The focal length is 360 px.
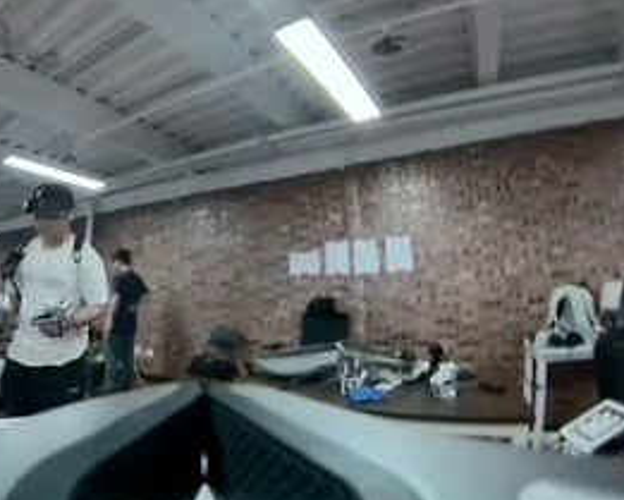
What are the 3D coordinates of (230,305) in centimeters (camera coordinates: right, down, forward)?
(-82.4, 58.6, 372.3)

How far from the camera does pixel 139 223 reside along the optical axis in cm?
432.9

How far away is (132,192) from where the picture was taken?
439.7cm

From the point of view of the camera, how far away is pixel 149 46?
2.20m

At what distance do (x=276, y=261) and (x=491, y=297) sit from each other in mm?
1923

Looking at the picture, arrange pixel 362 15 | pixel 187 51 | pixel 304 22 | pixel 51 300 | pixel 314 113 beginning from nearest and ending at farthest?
1. pixel 51 300
2. pixel 304 22
3. pixel 187 51
4. pixel 362 15
5. pixel 314 113

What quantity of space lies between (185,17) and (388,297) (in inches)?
104.59

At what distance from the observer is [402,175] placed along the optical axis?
3.31 metres

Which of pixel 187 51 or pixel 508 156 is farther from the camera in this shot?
pixel 508 156

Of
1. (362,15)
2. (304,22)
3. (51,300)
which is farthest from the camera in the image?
(362,15)

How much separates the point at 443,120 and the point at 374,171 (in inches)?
29.47

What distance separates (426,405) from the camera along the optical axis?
1.34 metres

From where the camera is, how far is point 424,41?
2552 mm

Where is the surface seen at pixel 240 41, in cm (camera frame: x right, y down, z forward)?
(-45.0, -150.6, 233.8)

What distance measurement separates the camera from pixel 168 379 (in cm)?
386.5

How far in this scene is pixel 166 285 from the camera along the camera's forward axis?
4.05 metres

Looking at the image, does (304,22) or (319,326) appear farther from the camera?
(319,326)

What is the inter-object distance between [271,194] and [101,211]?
2.77 m

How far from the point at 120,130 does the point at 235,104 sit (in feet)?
3.84

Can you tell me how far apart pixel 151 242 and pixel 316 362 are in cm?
329.0

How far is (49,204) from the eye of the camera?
48.48 inches

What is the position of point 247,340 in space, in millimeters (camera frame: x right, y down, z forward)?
(-620, 929, 3617)

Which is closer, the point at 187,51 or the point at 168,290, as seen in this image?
the point at 187,51
